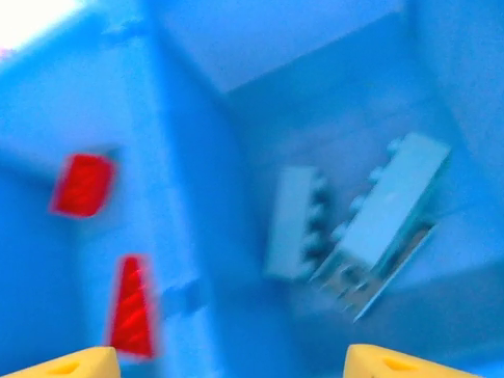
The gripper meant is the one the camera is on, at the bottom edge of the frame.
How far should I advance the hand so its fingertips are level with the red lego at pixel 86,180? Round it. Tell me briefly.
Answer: 22 cm more.
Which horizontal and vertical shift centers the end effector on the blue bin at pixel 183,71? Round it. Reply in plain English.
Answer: 3 cm left and 4 cm up to line up with the blue bin.
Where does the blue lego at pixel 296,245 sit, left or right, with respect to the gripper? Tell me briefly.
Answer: right
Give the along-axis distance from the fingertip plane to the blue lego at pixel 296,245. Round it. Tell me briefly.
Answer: 13 cm more.
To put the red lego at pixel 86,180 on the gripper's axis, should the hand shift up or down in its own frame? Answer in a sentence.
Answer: In the gripper's frame, the vertical direction toward the red lego at pixel 86,180 is down.
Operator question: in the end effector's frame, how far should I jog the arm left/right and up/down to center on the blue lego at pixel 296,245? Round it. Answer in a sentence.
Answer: In the gripper's frame, pointing the fingers straight at the blue lego at pixel 296,245 calls for a shift of 4 cm right and 4 cm down.
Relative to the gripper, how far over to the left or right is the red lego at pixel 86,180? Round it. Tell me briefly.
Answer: 11 cm left, roughly.
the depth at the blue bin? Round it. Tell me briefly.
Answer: Estimated at 23 cm.
